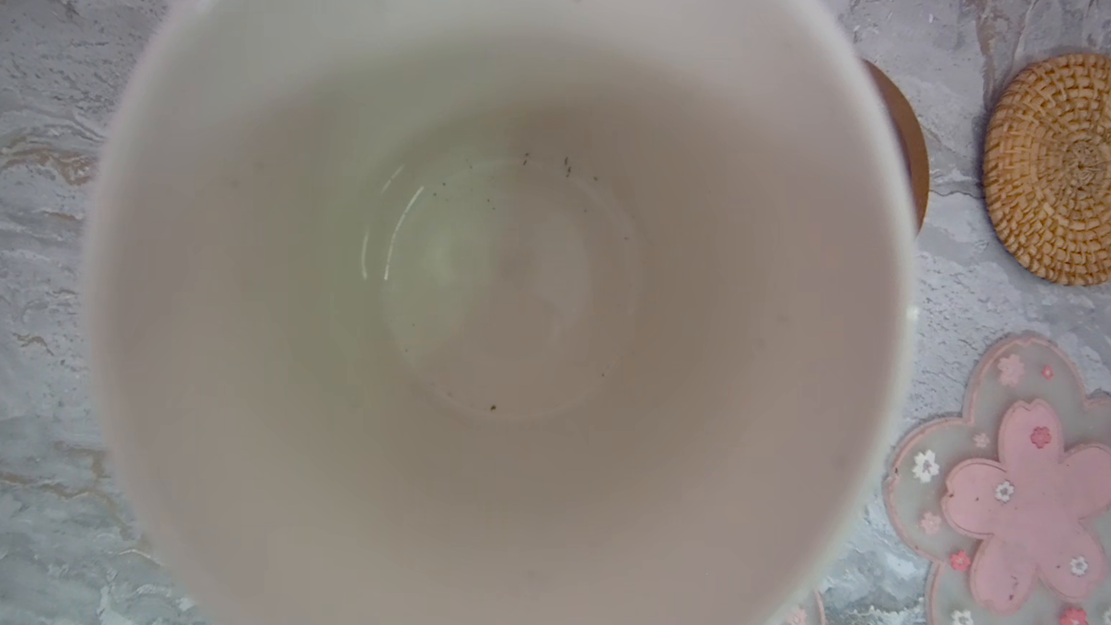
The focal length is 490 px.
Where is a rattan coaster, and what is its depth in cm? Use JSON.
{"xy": [1080, 153], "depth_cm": 24.1}
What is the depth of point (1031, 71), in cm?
23.8
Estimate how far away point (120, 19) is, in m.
0.197
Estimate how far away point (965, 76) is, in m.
0.241
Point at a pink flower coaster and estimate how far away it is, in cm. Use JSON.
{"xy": [1023, 488], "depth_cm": 24.5}
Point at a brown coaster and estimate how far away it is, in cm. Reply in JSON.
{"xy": [902, 114], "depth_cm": 22.6}
